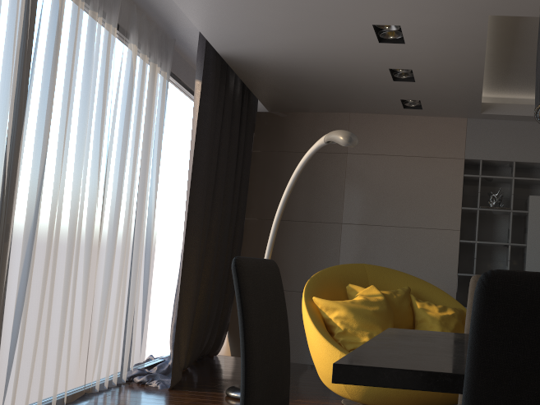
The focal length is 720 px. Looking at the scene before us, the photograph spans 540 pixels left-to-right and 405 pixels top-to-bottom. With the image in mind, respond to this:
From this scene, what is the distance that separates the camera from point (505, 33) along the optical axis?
4922 millimetres

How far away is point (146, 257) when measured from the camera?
230 inches

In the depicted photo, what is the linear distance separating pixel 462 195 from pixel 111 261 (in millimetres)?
3371

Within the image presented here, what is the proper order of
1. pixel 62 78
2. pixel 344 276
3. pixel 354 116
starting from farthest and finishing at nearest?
pixel 354 116
pixel 344 276
pixel 62 78

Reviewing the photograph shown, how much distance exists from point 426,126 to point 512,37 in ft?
6.61

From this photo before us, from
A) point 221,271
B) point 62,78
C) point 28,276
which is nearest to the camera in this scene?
point 28,276

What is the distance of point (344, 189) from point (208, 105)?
183cm

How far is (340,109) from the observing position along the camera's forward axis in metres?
7.08

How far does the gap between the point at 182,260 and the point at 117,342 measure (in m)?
0.72

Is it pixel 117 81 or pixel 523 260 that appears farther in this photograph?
pixel 523 260

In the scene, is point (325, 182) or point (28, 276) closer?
point (28, 276)

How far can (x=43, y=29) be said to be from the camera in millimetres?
4163

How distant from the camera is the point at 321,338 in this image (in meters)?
4.70

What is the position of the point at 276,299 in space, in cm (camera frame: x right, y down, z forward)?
(2, 28, 208)

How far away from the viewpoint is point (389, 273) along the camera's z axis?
5718 millimetres

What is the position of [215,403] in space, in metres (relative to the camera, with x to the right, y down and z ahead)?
(-0.35, 1.34, 4.93)

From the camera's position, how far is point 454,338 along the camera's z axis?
85.7 inches

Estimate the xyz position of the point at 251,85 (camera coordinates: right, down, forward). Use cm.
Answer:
(-15, -103, 649)

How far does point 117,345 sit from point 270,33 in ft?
8.01

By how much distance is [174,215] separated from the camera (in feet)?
22.1

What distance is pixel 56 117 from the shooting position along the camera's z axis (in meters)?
4.33

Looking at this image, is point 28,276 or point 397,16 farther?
point 397,16

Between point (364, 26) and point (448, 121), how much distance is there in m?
2.57
